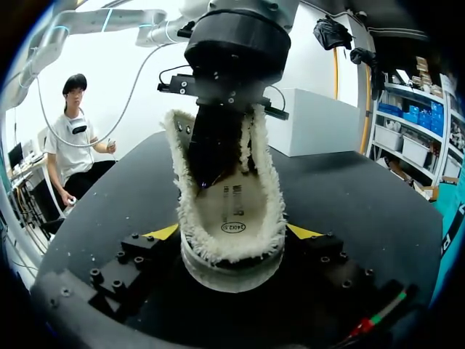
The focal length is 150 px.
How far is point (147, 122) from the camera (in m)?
1.171
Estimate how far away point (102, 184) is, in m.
0.196
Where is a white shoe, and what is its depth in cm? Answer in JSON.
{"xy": [231, 221], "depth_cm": 11.0}
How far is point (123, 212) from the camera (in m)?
0.140
